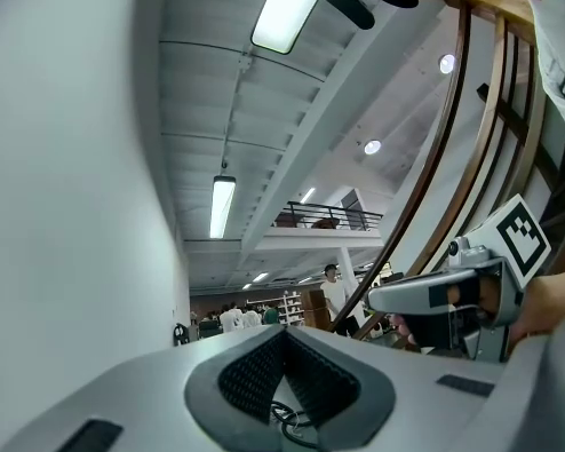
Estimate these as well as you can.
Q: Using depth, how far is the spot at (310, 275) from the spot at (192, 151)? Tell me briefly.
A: 4.58 m
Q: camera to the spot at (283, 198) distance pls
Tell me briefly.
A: It's roughly 2.07 m from the lens.
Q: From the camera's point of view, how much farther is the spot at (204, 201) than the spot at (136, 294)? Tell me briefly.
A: Roughly 1.37 m.
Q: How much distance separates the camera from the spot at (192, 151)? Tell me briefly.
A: The depth is 1.47 m.
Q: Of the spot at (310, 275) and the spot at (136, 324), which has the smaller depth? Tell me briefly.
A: That would be the spot at (136, 324).
